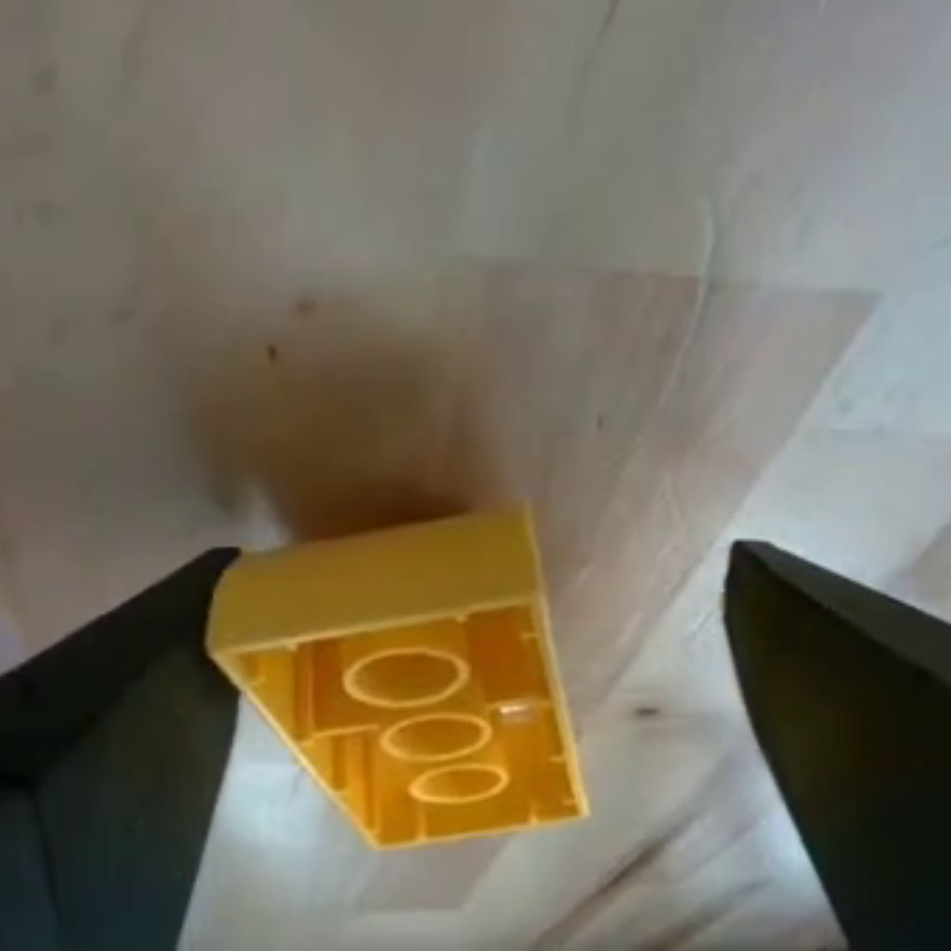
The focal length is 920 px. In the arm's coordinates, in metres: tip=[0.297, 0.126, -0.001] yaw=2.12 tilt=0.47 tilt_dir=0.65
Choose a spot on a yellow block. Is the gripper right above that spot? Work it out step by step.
Yellow block: pixel (402, 677)
Where the gripper would land: (507, 597)
Offset right in the picture ~ -0.013 m
Offset up in the picture ~ 0.001 m
Picture right, in the arm's axes = (cos(yaw), sin(yaw)) = (cos(2.12), sin(2.12)) = (-0.522, 0.853)
Picture up, in the arm's axes = (-sin(yaw), cos(yaw)) = (-0.853, -0.522)
Move = offset right * picture right + offset up * picture up = -0.013 * (-0.522, 0.853) + 0.001 * (-0.853, -0.522) = (0.006, -0.012) m
New position = tip + move = (0.297, 0.126) + (0.006, -0.012) = (0.303, 0.114) m
Distance to move = sqrt(0.006**2 + (-0.012)**2) = 0.013 m
Lined up (within 0.02 m)? 0.013 < 0.02, so yes
